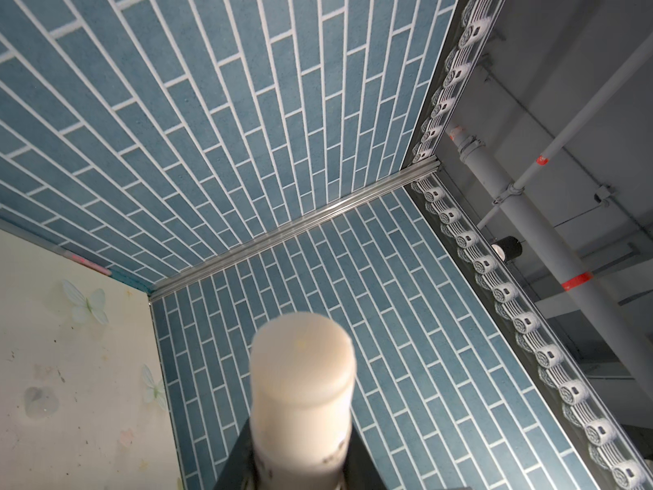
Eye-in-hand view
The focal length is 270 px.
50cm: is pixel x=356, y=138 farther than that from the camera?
Yes
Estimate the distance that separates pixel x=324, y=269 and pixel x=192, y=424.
52.0cm
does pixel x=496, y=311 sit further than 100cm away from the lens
No
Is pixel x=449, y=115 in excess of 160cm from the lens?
No
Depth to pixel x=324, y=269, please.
79.7cm
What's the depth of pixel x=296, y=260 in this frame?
81.0cm
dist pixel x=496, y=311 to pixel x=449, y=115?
48.1cm
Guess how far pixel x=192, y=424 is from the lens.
64.7cm
